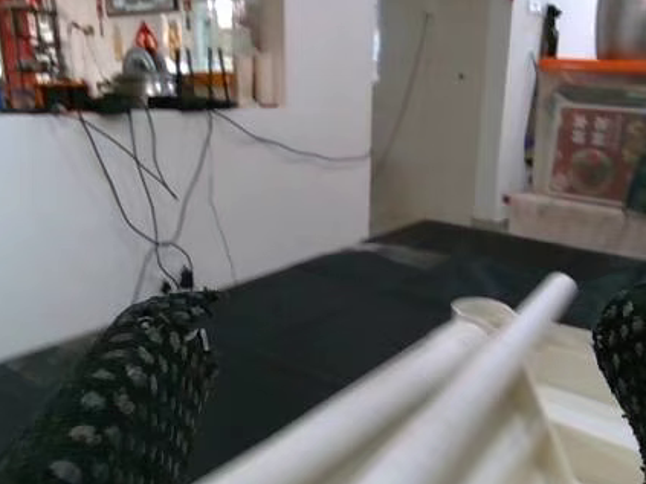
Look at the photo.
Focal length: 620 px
- pixel (607, 223) camera range (inches): 46.8
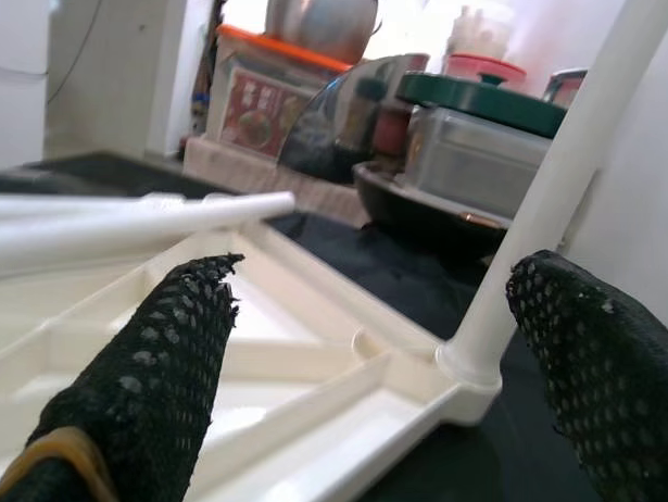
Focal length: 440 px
- pixel (322, 429) camera range (inches): 10.2
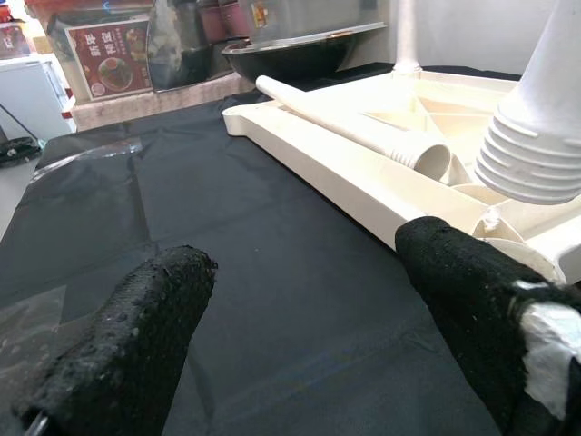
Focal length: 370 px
- pixel (142, 331) camera range (inches): 2.5
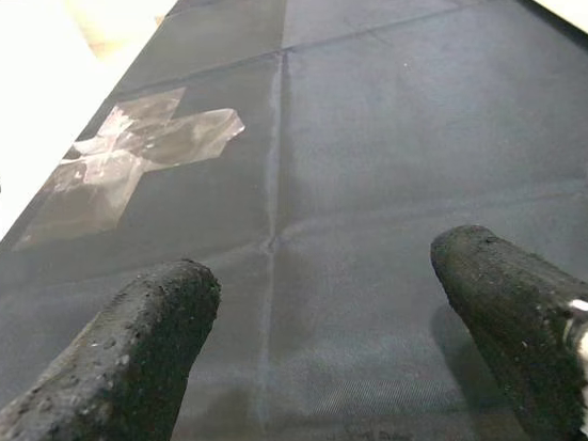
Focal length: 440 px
- pixel (542, 163) camera range (inches): 6.7
